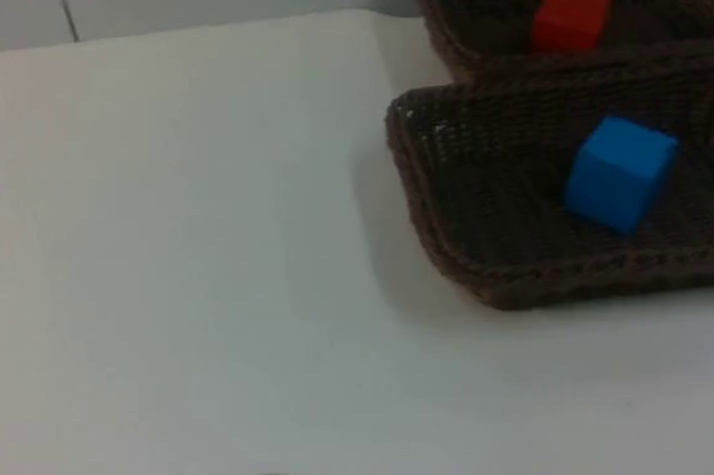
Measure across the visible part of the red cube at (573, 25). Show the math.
Real size ≈ 5.3 cm
Edges: (532, 25), (604, 25)
Apparent size = 604 - 532 = 72 px
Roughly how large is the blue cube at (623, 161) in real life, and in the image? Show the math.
Real size ≈ 6.9 cm
Edges: (597, 223), (639, 124)
Apparent size = √((639 - 597)² + (223 - 124)²) = 108 px
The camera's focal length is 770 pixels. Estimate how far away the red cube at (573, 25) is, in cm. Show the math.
Distance = focal length × real size / apparent size = 770 × 5.3 / 72 = 56.7 cm
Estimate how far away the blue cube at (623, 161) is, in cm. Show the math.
Distance = focal length × real size / apparent size = 770 × 6.9 / 108 = 49.2 cm
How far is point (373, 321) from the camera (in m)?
0.506
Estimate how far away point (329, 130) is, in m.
0.634
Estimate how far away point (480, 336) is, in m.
0.495
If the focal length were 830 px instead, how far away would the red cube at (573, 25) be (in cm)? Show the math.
Distance = focal length × real size / apparent size = 830 × 5.3 / 72 = 61.1 cm
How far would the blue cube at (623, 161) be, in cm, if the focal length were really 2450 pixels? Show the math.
Distance = focal length × real size / apparent size = 2450 × 6.9 / 108 = 156.5 cm
